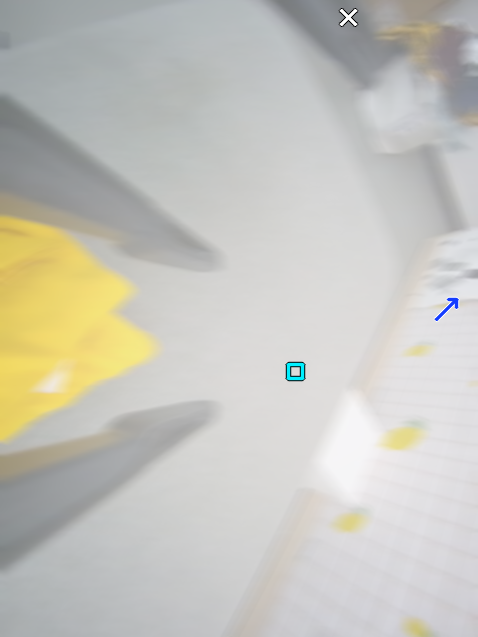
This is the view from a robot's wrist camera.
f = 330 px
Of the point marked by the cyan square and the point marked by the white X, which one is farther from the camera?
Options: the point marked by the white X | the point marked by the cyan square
the point marked by the cyan square
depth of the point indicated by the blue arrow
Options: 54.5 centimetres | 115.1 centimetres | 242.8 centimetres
115.1 centimetres
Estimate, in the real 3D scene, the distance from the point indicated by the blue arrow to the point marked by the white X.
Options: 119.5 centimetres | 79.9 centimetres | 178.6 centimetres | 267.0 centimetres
119.5 centimetres
